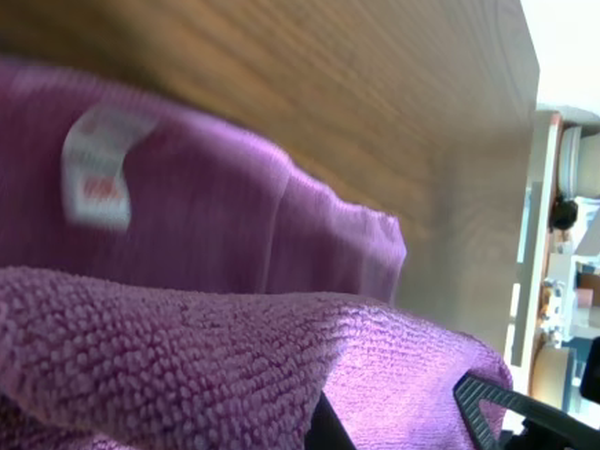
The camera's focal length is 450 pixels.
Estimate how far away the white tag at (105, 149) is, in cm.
13.2
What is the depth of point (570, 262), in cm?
111.9
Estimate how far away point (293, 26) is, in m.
0.204
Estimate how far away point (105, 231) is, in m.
0.134
